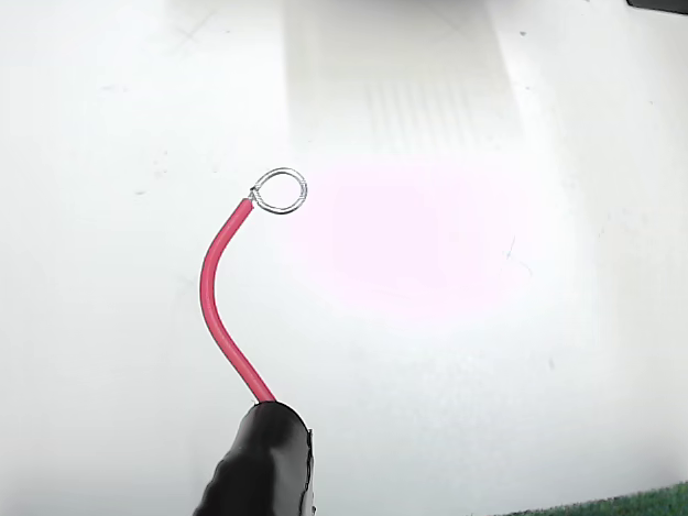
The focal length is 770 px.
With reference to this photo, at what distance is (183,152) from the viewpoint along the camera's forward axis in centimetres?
27.9

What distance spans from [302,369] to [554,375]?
8.4cm

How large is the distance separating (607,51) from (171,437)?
0.785 feet

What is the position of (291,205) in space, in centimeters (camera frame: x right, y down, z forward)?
(-1.9, -1.9, 27.0)

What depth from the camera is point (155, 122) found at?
285 mm

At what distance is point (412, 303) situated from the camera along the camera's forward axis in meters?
0.255

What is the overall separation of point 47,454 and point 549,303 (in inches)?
7.10

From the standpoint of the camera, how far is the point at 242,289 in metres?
0.256

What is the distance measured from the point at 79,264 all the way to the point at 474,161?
15.1 centimetres

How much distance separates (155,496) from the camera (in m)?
0.224

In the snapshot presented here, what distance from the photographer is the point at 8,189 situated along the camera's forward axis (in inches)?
10.69

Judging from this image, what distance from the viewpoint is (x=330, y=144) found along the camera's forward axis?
0.923 feet

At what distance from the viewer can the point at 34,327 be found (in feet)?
0.812

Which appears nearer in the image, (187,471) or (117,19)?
(187,471)

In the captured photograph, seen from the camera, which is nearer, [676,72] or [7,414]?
[7,414]

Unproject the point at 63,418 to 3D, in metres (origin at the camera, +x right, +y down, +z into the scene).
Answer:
(-0.095, 0.054, 0.234)

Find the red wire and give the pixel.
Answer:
(208, 295)
